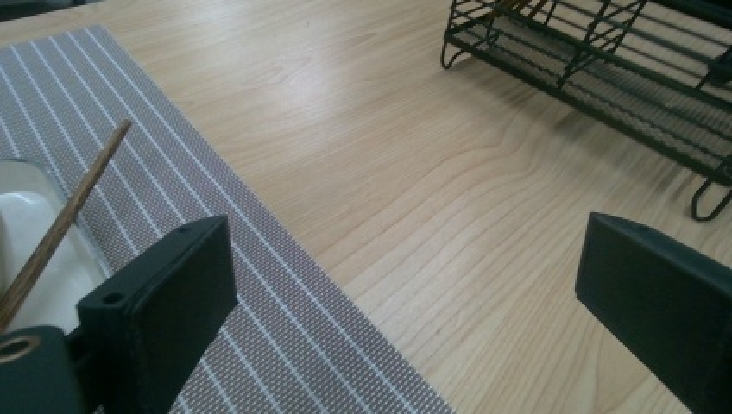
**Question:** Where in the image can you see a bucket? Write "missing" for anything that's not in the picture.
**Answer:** missing

